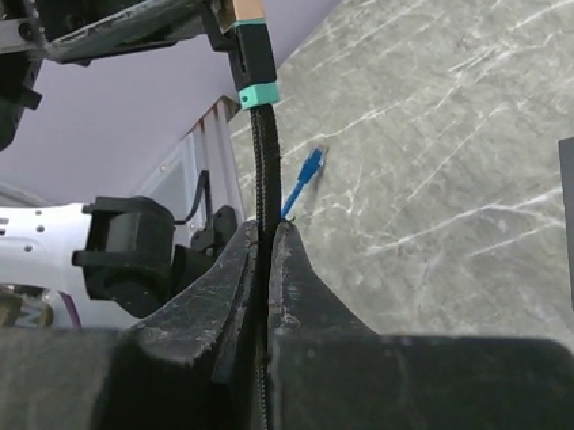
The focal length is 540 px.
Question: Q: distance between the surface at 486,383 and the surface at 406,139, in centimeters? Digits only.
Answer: 41.5

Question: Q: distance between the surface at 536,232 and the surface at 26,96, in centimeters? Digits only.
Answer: 30.3

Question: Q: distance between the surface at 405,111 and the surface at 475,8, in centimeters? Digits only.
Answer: 10.3

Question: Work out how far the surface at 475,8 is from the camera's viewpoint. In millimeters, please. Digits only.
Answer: 429

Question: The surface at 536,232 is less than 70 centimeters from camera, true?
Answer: Yes

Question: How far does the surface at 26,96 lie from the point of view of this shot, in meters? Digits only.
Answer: 0.281

